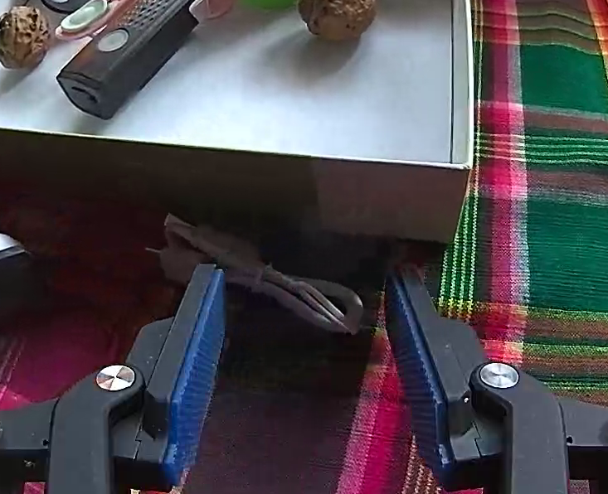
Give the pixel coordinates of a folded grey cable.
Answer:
(273, 283)

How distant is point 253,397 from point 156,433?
0.178 ft

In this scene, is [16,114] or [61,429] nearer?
[61,429]

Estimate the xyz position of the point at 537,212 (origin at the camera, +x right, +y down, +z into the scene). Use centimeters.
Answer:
(7.0, -0.8, 14.2)

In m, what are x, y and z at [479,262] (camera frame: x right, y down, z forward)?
(0.049, 0.005, 0.138)

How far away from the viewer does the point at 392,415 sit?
0.401 ft

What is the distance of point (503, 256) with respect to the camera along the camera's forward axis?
0.452 feet

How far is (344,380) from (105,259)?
0.271ft

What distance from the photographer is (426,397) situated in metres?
0.085

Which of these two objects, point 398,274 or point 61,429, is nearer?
point 61,429

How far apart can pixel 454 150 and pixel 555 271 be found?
5.0 centimetres

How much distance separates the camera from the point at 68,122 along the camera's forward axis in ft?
0.610

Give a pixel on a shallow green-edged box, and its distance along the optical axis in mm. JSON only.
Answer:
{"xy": [372, 187], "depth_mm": 123}

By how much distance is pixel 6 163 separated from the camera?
0.156 meters

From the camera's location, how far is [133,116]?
0.182 metres

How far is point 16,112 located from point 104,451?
183 mm

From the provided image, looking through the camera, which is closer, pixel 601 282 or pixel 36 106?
pixel 601 282

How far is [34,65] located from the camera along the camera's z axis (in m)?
0.208

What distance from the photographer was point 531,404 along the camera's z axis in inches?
2.98
